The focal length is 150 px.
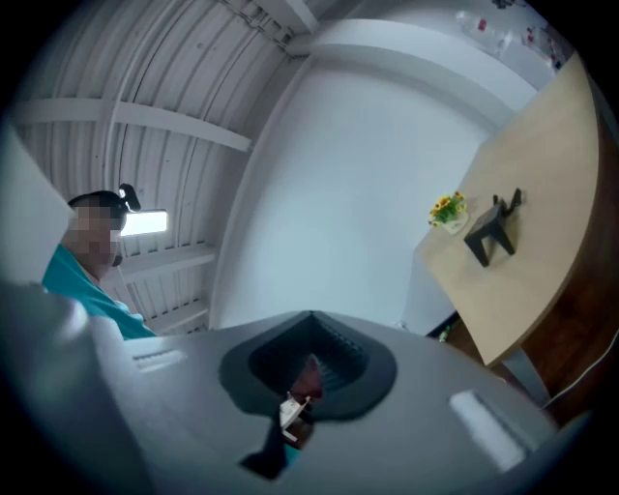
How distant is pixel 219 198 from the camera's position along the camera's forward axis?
68.60 inches

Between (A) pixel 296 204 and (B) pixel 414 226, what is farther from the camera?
(A) pixel 296 204

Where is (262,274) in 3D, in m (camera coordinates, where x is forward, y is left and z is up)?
(1.756, 0.616, -0.409)

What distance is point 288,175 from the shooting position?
1362 mm

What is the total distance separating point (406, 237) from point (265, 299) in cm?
176.7

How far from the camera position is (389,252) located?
106.1cm

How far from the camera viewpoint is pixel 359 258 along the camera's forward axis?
118.1cm

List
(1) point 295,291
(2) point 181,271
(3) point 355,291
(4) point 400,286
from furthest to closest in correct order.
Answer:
(2) point 181,271 → (1) point 295,291 → (3) point 355,291 → (4) point 400,286

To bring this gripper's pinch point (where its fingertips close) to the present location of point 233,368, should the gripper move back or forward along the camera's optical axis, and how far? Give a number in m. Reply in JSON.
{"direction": "back", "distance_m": 0.063}

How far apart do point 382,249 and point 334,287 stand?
22.21 inches

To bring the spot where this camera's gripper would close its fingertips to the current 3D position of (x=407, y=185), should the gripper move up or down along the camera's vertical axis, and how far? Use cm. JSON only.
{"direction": "up", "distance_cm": 47.0}

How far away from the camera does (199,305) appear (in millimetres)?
2493

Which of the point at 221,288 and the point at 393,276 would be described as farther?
the point at 221,288

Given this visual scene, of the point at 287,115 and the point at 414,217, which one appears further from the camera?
the point at 287,115

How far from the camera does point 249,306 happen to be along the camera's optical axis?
205.2 cm

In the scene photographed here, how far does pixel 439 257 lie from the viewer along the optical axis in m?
0.557

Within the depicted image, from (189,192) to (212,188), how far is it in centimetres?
30.4

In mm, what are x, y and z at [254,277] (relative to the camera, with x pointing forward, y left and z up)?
(1842, 758, -486)

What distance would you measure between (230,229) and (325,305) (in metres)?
1.535

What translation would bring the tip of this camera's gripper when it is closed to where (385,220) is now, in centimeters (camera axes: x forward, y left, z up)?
(93.4, -57.3, 21.3)

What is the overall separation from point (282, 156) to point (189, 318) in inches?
132.39

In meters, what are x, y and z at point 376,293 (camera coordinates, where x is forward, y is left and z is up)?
(1.152, -0.560, -0.446)

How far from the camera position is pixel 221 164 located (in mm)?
1503

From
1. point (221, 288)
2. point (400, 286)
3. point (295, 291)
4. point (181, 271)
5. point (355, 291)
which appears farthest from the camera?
point (221, 288)

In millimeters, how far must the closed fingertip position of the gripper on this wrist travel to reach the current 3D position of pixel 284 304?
1740

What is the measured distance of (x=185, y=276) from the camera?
2000 millimetres

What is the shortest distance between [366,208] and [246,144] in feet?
4.631
